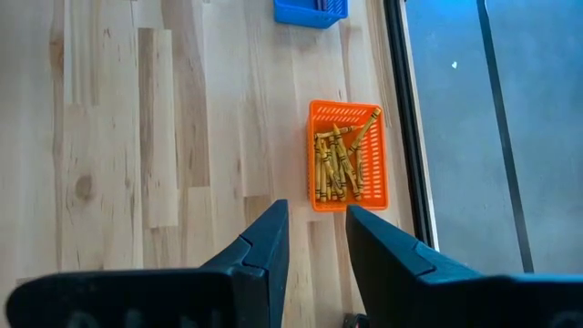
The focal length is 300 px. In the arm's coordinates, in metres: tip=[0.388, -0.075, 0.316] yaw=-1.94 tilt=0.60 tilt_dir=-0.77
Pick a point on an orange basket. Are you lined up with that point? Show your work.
Orange basket: at (344, 114)
Spot straight below the gripper: (244, 219)
Offset right in the image ≈ 0.138 m
Offset up in the image ≈ 0.153 m
Image right, in the arm's axes = (cos(yaw), sin(yaw)) = (cos(-1.94), sin(-1.94)) = (-0.361, -0.933)
Image up, in the arm's axes = (-sin(yaw), cos(yaw)) = (0.933, -0.361)
Move = offset right × image right + offset up × image up = 0.138 × (-0.361, -0.933) + 0.153 × (0.933, -0.361) = (0.093, -0.184) m
New position = tip + move = (0.388, -0.075) + (0.093, -0.184) = (0.481, -0.259) m
Length of the move = √(0.093² + (-0.184)²) = 0.206 m
Lined up (within 0.02 m)? 0.206 ≥ 0.02, so no
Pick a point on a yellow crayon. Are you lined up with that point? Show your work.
Yellow crayon: at (375, 114)
Spot straight below the gripper: (244, 219)
Offset right in the image ≈ 0.180 m
Offset up in the image ≈ 0.151 m
Image right, in the arm's axes = (cos(yaw), sin(yaw)) = (cos(-1.94), sin(-1.94)) = (-0.361, -0.933)
Image up, in the arm's axes = (-sin(yaw), cos(yaw)) = (0.933, -0.361)
Move = offset right × image right + offset up × image up = 0.180 × (-0.361, -0.933) + 0.151 × (0.933, -0.361) = (0.076, -0.222) m
New position = tip + move = (0.388, -0.075) + (0.076, -0.222) = (0.464, -0.297) m
Length of the move = √(0.076² + (-0.222)²) = 0.235 m
Lined up (within 0.02 m)? 0.235 ≥ 0.02, so no
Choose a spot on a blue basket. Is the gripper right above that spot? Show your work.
Blue basket: at (312, 18)
Spot straight below the gripper: (244, 219)
Offset right in the image ≈ 0.091 m
Offset up in the image ≈ 0.306 m
Image right, in the arm's axes = (cos(yaw), sin(yaw)) = (cos(-1.94), sin(-1.94)) = (-0.361, -0.933)
Image up, in the arm's axes = (-sin(yaw), cos(yaw)) = (0.933, -0.361)
Move = offset right × image right + offset up × image up = 0.091 × (-0.361, -0.933) + 0.306 × (0.933, -0.361) = (0.253, -0.195) m
New position = tip + move = (0.388, -0.075) + (0.253, -0.195) = (0.641, -0.270) m
Length of the move = √(0.253² + (-0.195)²) = 0.319 m
Lined up (within 0.02 m)? 0.319 ≥ 0.02, so no
